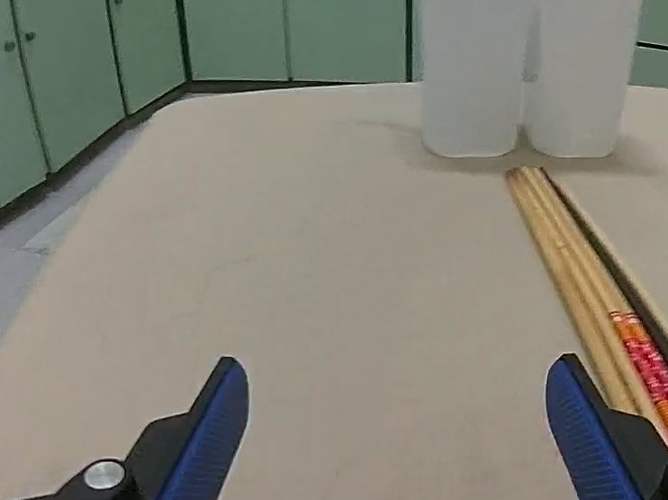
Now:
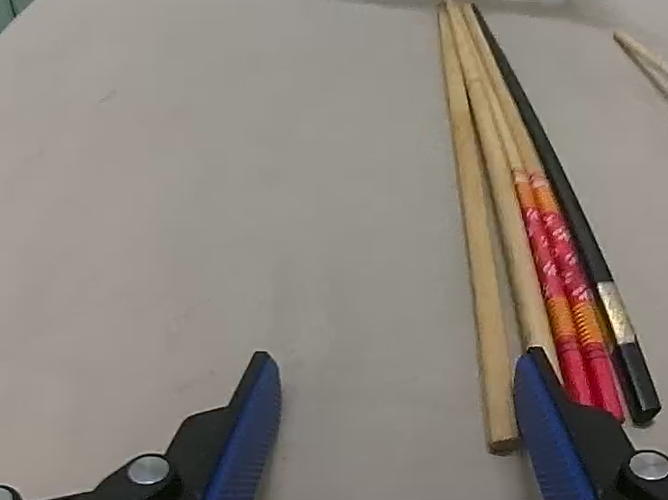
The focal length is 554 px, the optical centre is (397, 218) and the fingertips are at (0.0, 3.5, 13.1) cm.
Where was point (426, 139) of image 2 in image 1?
[529, 295]
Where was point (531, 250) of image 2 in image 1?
[638, 371]
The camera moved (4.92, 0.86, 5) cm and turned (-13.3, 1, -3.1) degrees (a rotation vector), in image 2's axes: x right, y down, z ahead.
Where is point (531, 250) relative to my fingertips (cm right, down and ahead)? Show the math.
In image 1: (638, 371)
Lens distortion: too large to triangulate
Depth ≈ 15.7 cm
Right of the camera = (x − centre x) × depth / focal length = (531 − 397) × 15.7 / 554 = 3.8 cm
Down from the camera = (y − centre y) × depth / focal length = (250 − 218) × 15.7 / 554 = 0.9 cm
Offset = (right, down, depth) − fingertips = (3.8, 0.9, 15.7) − (0.0, 3.5, 13.1) = (3.8, -2.6, 2.6) cm
Between the fingers? no
